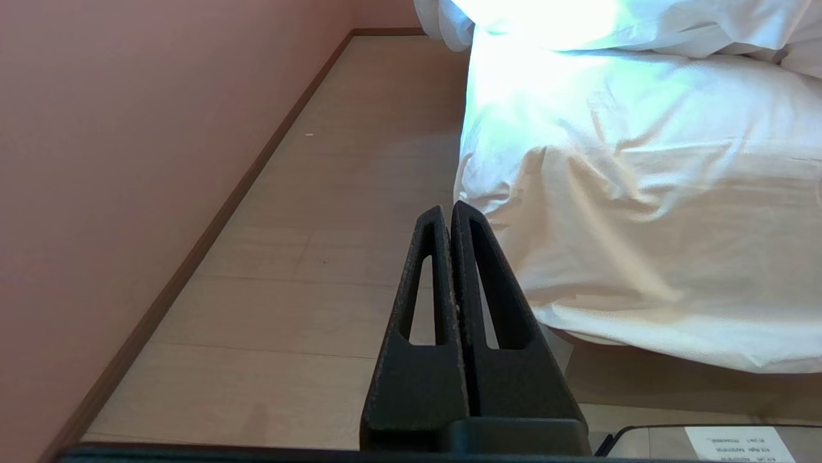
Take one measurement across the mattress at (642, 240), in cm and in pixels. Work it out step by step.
True size ≈ 33.5 cm
Edge pixels: (631, 344), (663, 54)
Size in the image = √((663 - 631)² + (344 - 54)²) = 292 px
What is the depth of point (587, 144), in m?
0.418
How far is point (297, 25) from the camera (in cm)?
165.4
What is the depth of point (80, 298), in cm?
74.0
